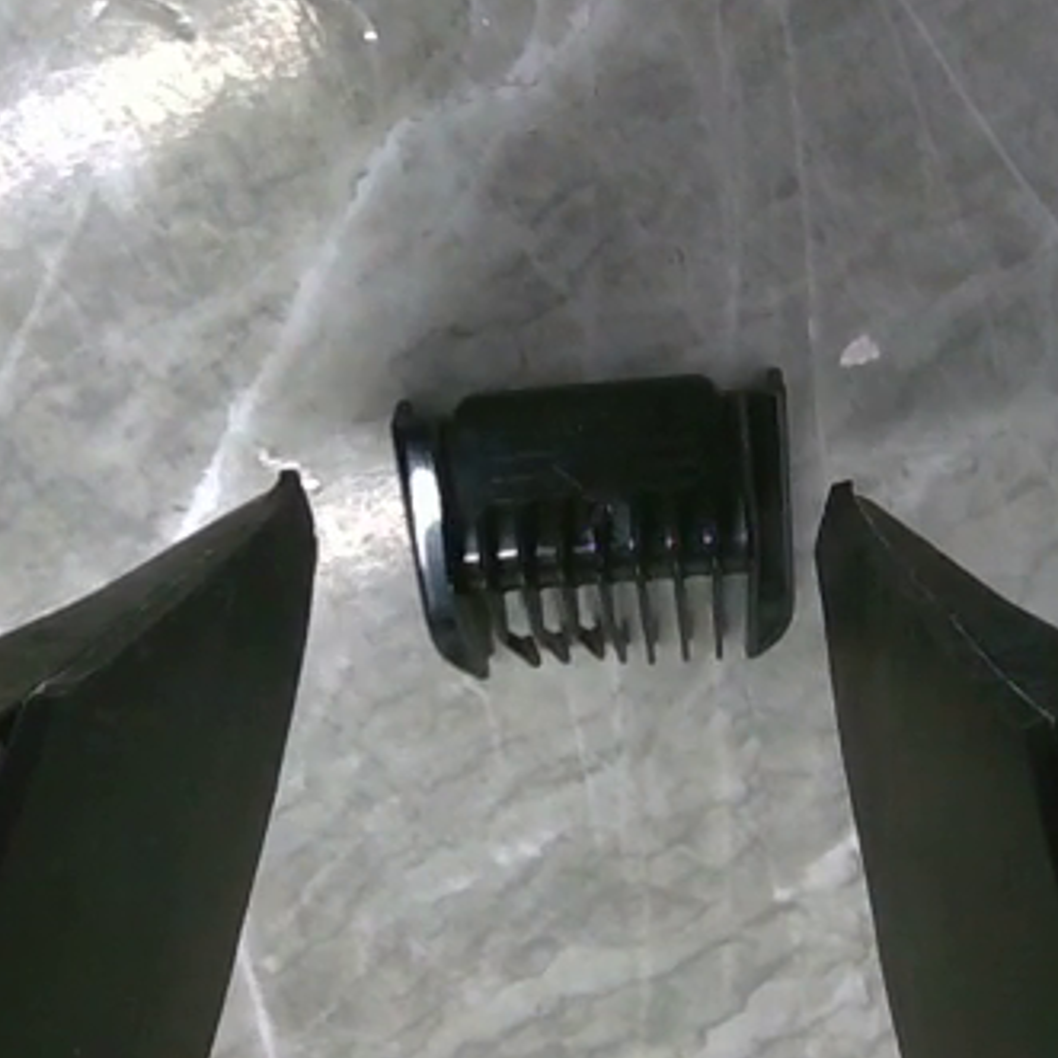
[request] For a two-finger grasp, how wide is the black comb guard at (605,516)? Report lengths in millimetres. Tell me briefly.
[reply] To grasp the black comb guard at (605,516), the gripper must open about 48 mm.
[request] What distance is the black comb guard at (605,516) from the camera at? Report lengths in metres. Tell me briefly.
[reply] Along the camera's viewing axis, the black comb guard at (605,516) is 0.160 m out.
